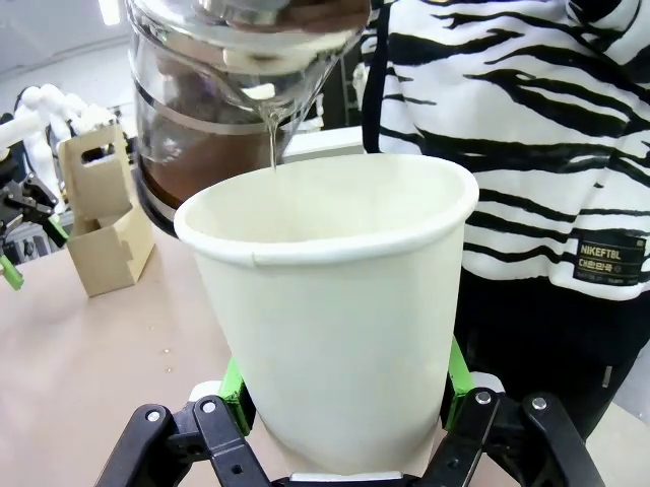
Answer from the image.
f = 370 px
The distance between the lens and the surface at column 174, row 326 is 0.37 m.
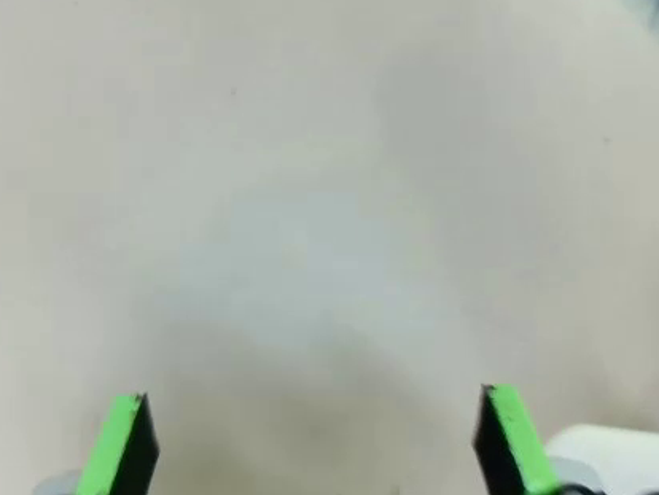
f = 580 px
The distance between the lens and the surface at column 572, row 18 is 0.31 m.
